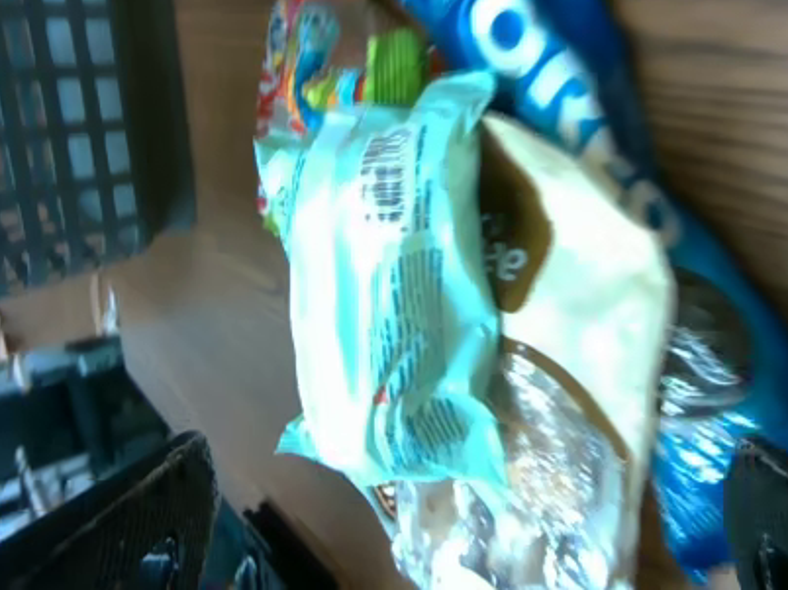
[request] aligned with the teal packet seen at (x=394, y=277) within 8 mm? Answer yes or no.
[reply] No.
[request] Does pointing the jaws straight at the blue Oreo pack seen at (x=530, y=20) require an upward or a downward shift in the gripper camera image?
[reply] Up.
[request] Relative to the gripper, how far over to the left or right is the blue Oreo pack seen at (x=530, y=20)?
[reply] Right 16 mm.
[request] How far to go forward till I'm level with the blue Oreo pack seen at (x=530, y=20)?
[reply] 104 mm.
